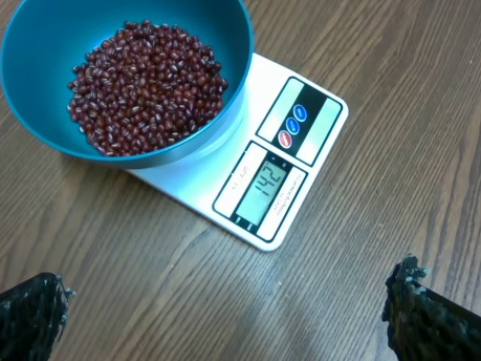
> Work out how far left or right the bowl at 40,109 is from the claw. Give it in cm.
13.3 to the left
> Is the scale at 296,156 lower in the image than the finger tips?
no
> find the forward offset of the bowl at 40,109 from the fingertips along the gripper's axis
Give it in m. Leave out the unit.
0.163
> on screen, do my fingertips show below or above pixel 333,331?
above
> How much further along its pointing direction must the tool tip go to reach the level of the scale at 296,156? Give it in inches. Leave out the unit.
7.6
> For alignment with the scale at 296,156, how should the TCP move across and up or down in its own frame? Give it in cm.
5.6 to the right, then 4.1 down
